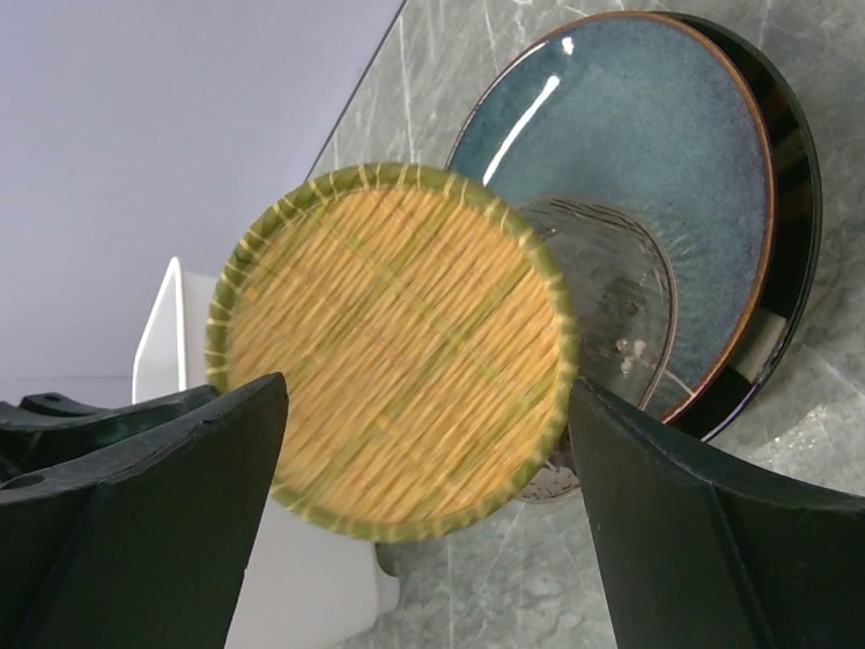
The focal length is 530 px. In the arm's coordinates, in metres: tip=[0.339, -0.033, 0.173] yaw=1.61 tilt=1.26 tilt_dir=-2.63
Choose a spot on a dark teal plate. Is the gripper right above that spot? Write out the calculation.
Dark teal plate: pixel (626, 111)
Spot straight below the gripper: (666, 390)
Offset right in the image ≈ -0.015 m
Offset up in the image ≈ 0.129 m
Image right, in the arm's axes = (cos(yaw), sin(yaw)) = (cos(1.61), sin(1.61)) = (-0.039, 0.999)
Image up, in the arm's axes = (-sin(yaw), cos(yaw)) = (-0.999, -0.039)
Move = offset right × image right + offset up × image up = -0.015 × (-0.039, 0.999) + 0.129 × (-0.999, -0.039) = (-0.128, -0.020) m
New position = tip + move = (0.339, -0.033) + (-0.128, -0.020) = (0.211, -0.053) m
Length of the move = √((-0.128)² + (-0.020)²) = 0.130 m
Lined up (within 0.02 m)? 0.130 ≥ 0.02, so no
